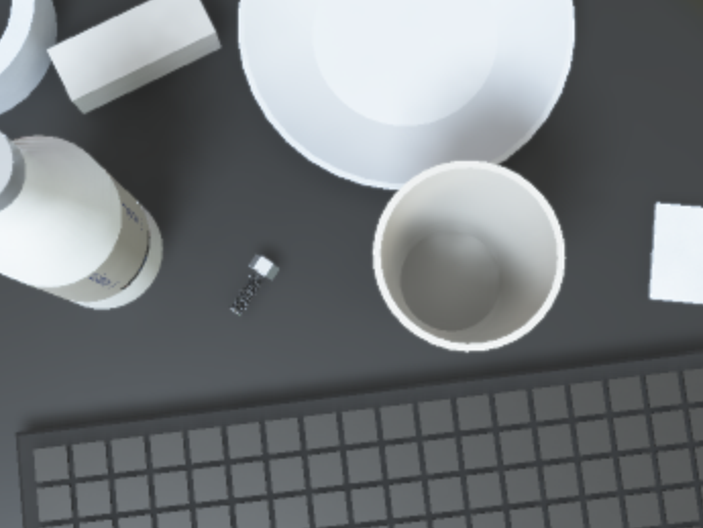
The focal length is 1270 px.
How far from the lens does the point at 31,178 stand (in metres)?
0.450

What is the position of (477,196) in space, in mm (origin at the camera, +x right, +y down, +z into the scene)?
(59, -31, 585)

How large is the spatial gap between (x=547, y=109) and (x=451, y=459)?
182 mm

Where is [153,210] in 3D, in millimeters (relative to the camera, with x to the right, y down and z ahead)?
(-102, -27, 656)

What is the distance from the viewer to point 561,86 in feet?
2.095

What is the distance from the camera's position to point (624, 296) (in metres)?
0.650

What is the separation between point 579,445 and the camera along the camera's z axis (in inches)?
24.58

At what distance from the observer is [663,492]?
0.622 metres

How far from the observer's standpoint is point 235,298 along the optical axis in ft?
2.134

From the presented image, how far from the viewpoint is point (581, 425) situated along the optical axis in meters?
0.626

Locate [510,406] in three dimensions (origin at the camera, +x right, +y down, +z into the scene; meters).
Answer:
(0.079, 0.071, 0.627)

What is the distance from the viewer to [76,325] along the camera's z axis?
649 millimetres

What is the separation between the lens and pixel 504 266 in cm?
63.6
